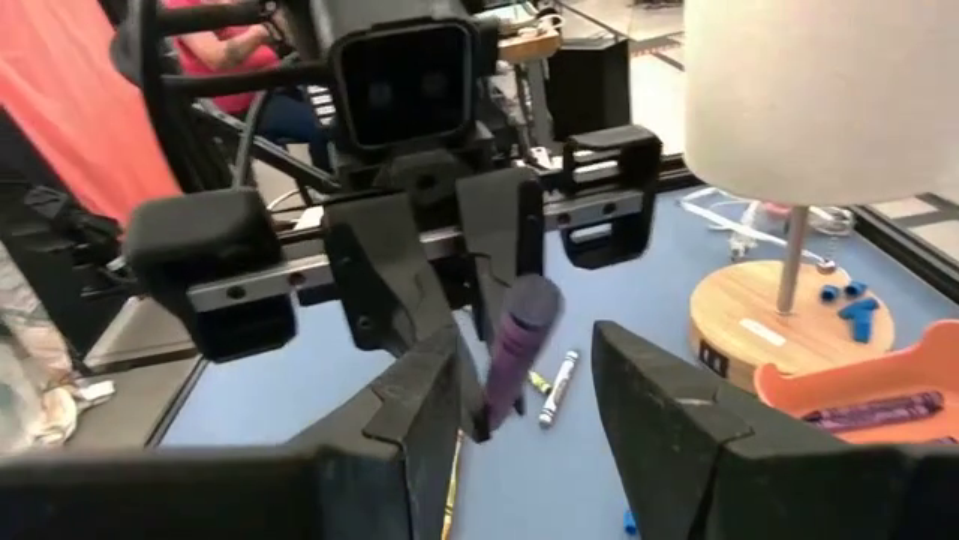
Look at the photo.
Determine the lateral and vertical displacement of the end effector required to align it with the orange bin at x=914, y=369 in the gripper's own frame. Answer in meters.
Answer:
0.29 m right, then 0.13 m down
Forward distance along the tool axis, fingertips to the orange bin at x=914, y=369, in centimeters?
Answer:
Approximately 19 cm
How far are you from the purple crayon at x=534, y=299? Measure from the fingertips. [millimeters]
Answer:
Approximately 15 mm
